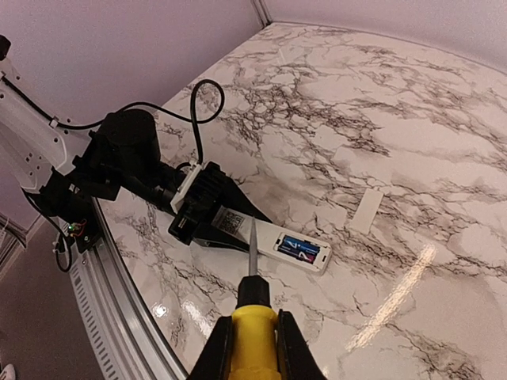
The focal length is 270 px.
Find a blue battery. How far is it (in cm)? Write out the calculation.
Pixel: (302, 249)
Edge pixels: (281, 241), (316, 255)
Size in the image = sqrt((316 - 281)^2 + (255 - 241)^2) = 38 px
Actual size: about 4.2 cm
Depth = focal length * actual size / size in the image = 270 * 4.2 / 38 = 29.8 cm
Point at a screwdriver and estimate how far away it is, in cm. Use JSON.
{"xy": [254, 362], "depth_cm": 7.3}
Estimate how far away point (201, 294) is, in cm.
32.9
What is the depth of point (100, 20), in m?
0.529
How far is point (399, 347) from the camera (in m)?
0.210
